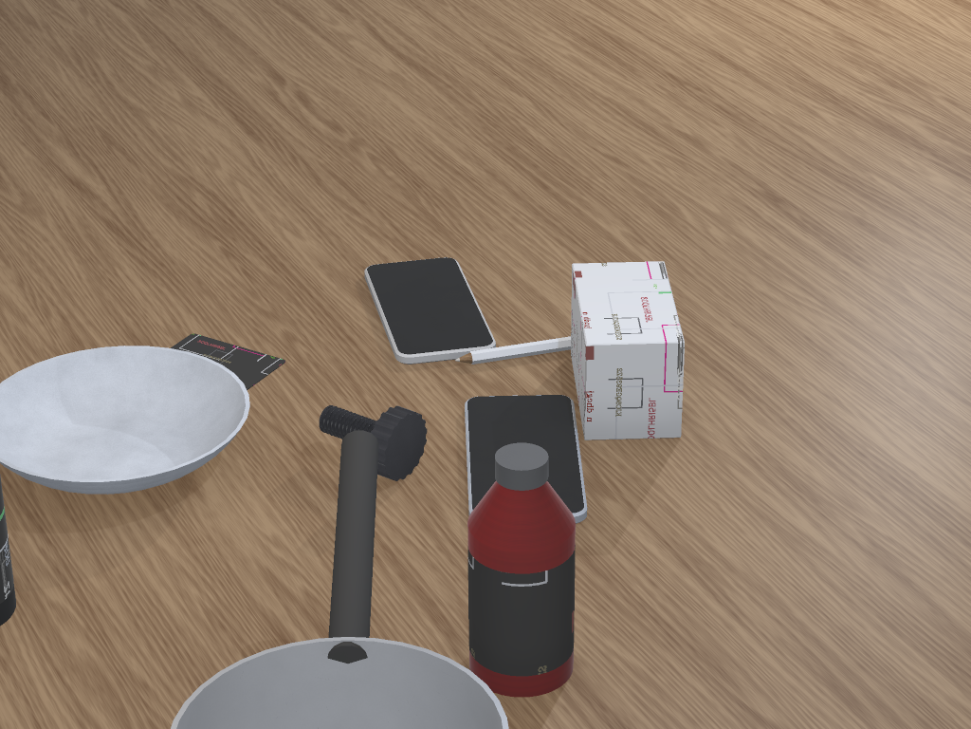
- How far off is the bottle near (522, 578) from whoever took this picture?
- 1.28 meters
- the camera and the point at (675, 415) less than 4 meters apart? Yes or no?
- Yes
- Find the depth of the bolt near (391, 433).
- 1.50 meters
